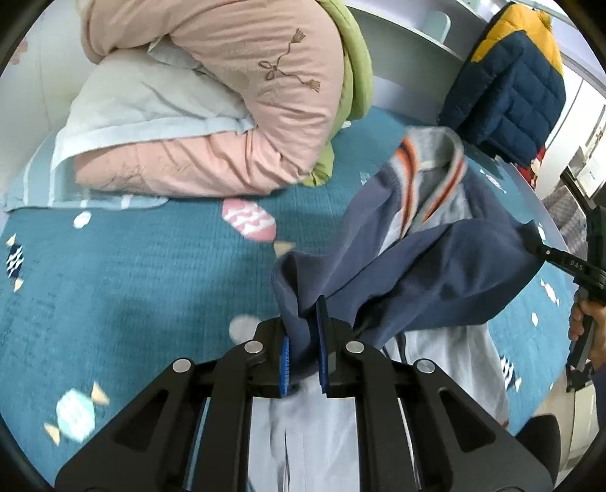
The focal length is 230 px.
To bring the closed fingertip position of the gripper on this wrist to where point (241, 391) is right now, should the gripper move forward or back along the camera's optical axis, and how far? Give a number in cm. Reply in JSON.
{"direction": "back", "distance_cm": 7.4}

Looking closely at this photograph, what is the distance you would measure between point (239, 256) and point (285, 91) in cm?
24.0

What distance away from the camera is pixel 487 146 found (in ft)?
2.382

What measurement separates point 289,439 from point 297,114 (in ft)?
1.345

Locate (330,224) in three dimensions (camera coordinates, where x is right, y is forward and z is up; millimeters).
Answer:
(51, 400, 39)

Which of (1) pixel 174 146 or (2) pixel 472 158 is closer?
(1) pixel 174 146

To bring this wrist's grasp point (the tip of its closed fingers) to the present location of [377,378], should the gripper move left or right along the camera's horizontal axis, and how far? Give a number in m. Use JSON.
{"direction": "right", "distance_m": 0.024}

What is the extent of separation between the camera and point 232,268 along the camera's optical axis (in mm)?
319

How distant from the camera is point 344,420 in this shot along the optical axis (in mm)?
222

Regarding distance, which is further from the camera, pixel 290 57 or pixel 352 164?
pixel 352 164

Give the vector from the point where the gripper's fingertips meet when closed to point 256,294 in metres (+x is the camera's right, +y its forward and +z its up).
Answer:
(-0.059, 0.173, -0.029)

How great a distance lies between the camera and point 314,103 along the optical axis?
27.6 centimetres

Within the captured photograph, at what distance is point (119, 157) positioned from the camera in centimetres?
24.6

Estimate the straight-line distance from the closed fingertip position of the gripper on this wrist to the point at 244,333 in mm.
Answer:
173

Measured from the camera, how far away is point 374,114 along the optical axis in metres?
0.799

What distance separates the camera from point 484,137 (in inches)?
24.47

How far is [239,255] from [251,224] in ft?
0.199

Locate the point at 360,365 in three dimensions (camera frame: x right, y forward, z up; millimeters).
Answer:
(20, 69, -40)

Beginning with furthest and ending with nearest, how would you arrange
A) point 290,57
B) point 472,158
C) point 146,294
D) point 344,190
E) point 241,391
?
point 472,158
point 344,190
point 146,294
point 290,57
point 241,391

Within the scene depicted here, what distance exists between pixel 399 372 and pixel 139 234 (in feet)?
1.298

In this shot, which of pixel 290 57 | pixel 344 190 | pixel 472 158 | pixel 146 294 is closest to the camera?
pixel 290 57

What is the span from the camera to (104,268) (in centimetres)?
26.7

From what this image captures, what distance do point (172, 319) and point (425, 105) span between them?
1.230 meters

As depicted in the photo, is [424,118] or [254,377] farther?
[424,118]

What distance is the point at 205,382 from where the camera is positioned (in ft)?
0.212

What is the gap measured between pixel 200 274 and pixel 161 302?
0.070 metres

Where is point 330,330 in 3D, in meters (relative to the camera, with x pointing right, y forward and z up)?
(0.012, 0.089, -0.034)
